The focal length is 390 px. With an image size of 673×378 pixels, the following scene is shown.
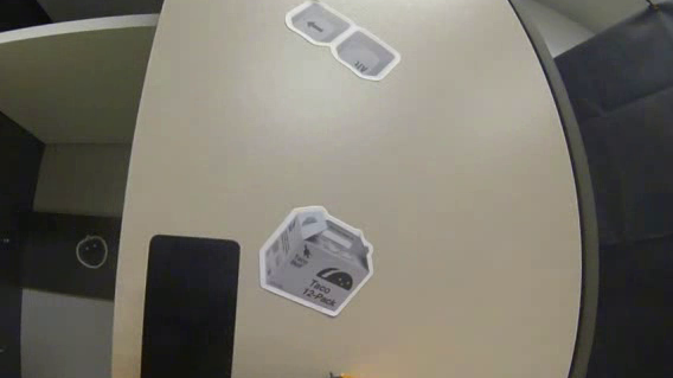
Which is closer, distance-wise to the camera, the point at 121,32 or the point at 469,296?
the point at 469,296

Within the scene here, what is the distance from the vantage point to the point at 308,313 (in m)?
0.151

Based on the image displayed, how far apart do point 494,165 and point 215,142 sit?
0.479 feet

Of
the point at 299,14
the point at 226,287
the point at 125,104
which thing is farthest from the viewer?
the point at 125,104

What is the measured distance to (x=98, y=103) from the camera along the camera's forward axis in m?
0.320

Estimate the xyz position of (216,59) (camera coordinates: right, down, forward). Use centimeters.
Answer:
(-5.7, -7.5, 17.5)

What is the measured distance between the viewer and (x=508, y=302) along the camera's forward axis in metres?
0.178

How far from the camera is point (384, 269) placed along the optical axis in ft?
0.541

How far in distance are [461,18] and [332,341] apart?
0.778 ft

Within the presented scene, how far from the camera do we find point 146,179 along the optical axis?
149 millimetres

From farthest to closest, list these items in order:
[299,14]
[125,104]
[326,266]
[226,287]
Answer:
[125,104], [299,14], [326,266], [226,287]

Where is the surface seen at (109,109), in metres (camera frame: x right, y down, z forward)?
(-0.229, -0.099, 0.334)

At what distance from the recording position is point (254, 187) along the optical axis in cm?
16.0

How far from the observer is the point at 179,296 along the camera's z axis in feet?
0.362

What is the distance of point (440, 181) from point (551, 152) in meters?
0.095

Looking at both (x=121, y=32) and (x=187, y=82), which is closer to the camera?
(x=187, y=82)

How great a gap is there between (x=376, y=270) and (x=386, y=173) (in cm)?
5.1

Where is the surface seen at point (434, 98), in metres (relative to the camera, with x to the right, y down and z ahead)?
(0.056, -0.055, 0.198)

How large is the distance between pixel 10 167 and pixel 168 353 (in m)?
0.389

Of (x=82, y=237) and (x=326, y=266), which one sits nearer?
(x=326, y=266)

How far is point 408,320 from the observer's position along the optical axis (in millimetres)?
162

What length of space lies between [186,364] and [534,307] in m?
0.179

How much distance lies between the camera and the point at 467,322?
0.169 metres
